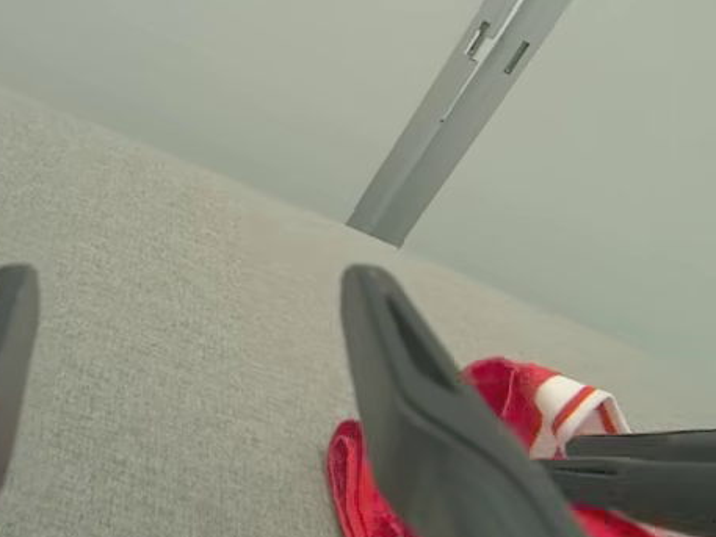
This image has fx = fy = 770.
pixel (x=655, y=188) depth value (centimeters) ... 93
depth of pixel (x=361, y=146) (centimeters) ... 84
pixel (x=21, y=41) to pixel (x=144, y=506) depth separation (centimeters) ... 46
